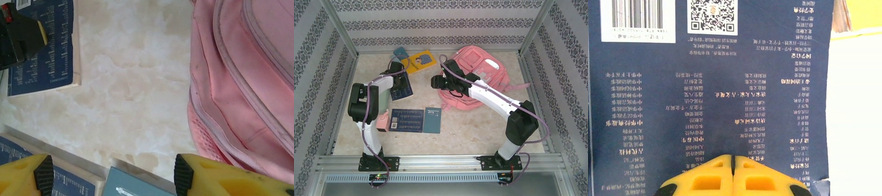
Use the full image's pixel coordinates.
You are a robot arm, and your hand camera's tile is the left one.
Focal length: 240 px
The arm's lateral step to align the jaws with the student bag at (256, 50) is 11.8 cm to the right.
